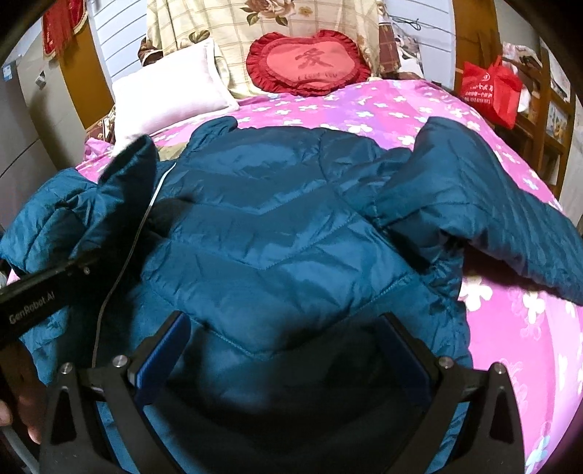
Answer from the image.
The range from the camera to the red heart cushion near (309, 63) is 58.0 cm.
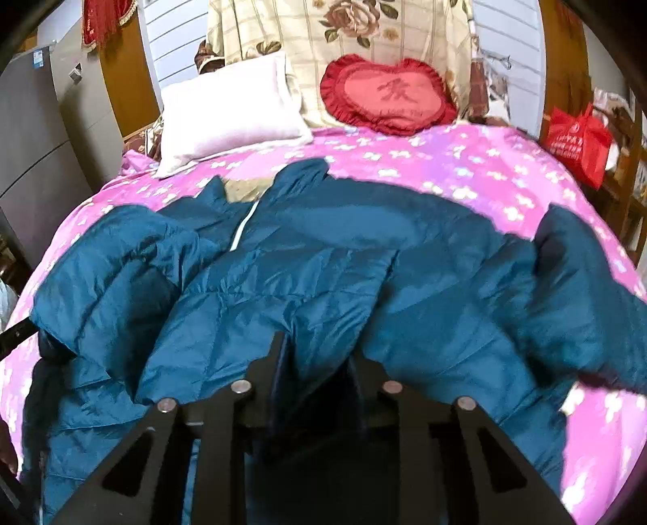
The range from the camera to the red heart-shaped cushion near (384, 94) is 59.6 cm.
